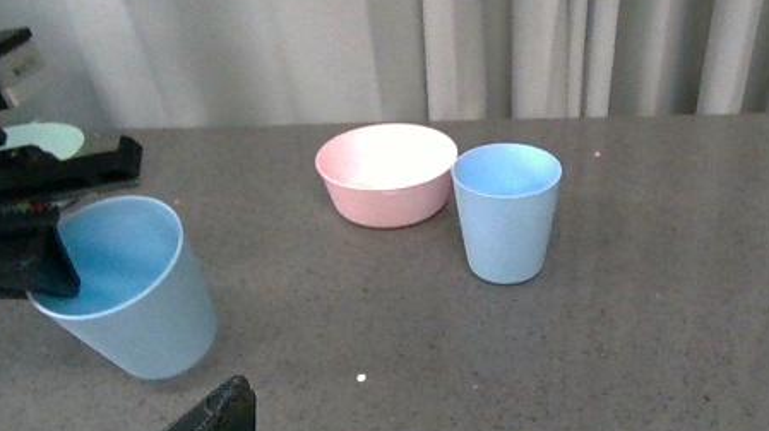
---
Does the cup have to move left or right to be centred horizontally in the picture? Left.
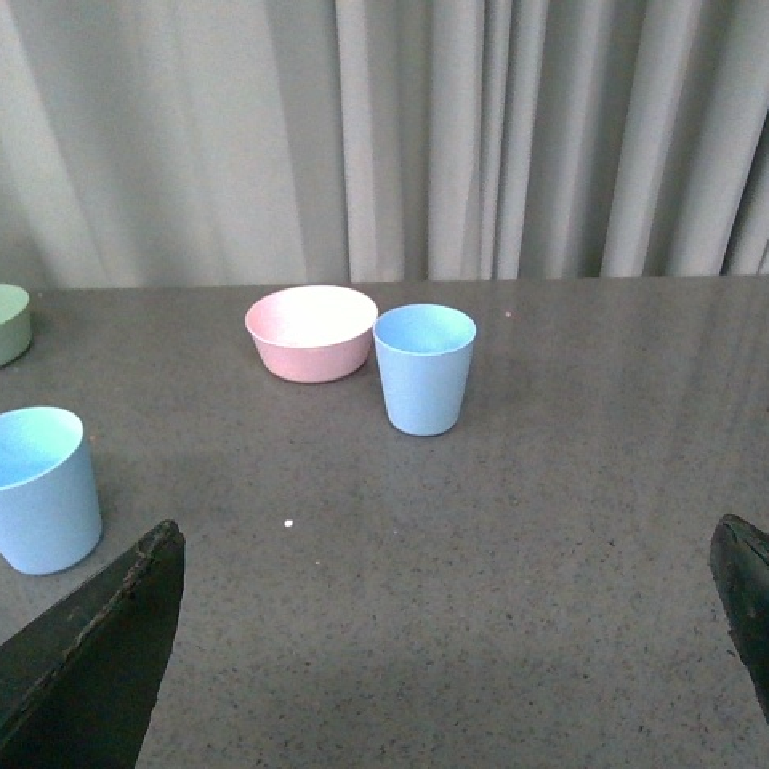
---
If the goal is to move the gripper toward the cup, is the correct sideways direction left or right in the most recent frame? Left.
